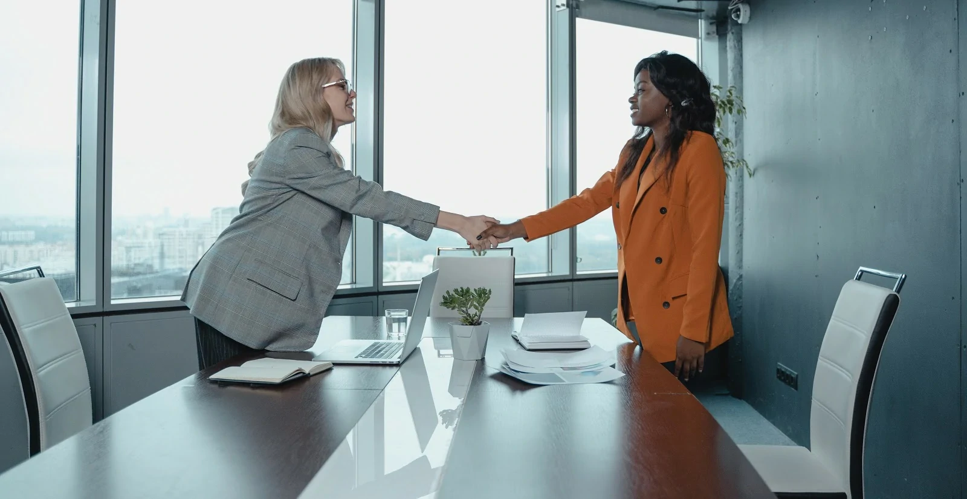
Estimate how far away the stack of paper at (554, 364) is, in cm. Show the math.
Edges: (499, 367), (615, 363)
Real size ≈ 28.9 cm
Size in pixels = sqrt((615 - 499)^2 + (367 - 363)^2) = 116 px
Focal length ≈ 670 px
Distance = focal length * real size / size in pixels = 670 * 28.9 / 116 = 166.9 cm
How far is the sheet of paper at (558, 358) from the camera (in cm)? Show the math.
Edges: (505, 359), (614, 355)
Real size ≈ 28.3 cm
Size in pixels = sqrt((614 - 505)^2 + (359 - 355)^2) = 109 px
Distance = focal length * real size / size in pixels = 670 * 28.3 / 109 = 174.0 cm
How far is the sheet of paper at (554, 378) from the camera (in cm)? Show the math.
Edges: (501, 371), (624, 375)
Real size ≈ 29.4 cm
Size in pixels = sqrt((624 - 501)^2 + (375 - 371)^2) = 123 px
Distance = focal length * real size / size in pixels = 670 * 29.4 / 123 = 160.1 cm
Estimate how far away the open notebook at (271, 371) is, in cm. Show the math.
Edges: (209, 378), (332, 364)
Real size ≈ 29.1 cm
Size in pixels = sqrt((332 - 209)^2 + (378 - 364)^2) = 124 px
Distance = focal length * real size / size in pixels = 670 * 29.1 / 124 = 157.2 cm
